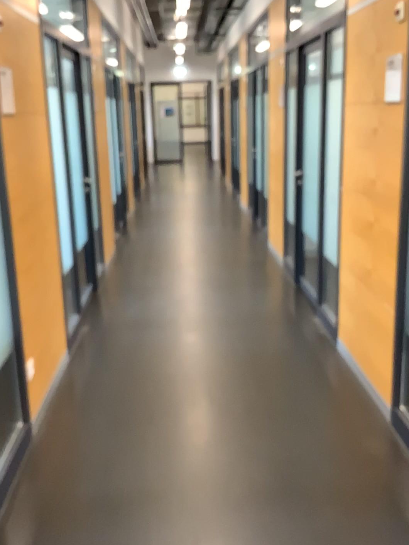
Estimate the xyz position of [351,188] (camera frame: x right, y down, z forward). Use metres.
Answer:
(0.88, -0.51, 3.75)

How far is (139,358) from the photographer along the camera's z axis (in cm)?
409

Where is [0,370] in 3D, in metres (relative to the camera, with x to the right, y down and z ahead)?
(-0.88, 0.42, 2.72)

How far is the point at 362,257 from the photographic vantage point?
354cm

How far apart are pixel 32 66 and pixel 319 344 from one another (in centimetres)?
251

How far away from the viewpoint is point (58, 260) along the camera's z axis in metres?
4.01

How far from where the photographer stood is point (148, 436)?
3.12 meters

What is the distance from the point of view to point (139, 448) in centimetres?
302

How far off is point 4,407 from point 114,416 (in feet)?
2.45

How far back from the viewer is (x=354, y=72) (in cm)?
359

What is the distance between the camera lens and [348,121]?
375cm

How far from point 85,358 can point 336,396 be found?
5.37ft

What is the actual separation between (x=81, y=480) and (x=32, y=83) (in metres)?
2.09

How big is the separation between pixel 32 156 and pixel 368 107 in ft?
5.94

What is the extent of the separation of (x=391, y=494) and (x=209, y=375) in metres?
1.42

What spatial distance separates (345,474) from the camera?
9.10ft

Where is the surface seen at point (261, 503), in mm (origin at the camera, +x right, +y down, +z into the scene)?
(233, 943, 2590)

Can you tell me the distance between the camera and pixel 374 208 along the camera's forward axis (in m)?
3.25
